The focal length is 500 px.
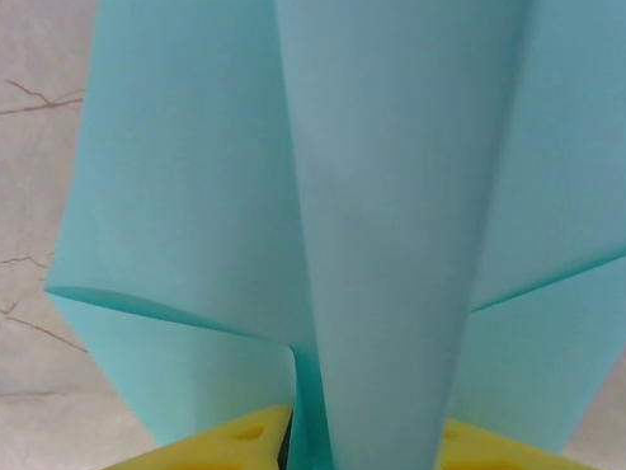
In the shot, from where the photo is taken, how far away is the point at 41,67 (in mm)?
82

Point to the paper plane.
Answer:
[377,164]

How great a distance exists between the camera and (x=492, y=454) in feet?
0.22

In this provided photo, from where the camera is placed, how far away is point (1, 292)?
93 millimetres

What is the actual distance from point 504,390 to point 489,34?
0.06 meters

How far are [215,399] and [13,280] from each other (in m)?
0.04

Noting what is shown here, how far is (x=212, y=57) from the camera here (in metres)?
0.08

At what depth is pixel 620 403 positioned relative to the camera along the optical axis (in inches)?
3.38

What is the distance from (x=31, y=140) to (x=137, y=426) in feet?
0.18

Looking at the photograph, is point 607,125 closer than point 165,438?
Yes

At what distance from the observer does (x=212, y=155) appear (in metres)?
0.08

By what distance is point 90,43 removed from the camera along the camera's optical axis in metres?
0.08

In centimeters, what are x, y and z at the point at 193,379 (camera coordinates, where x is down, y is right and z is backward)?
(2.6, -2.2, -9.1)

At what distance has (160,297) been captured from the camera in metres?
0.09

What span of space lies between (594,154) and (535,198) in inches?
0.44

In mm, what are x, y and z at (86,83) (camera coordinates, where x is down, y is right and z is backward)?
(-24, -36, -82)
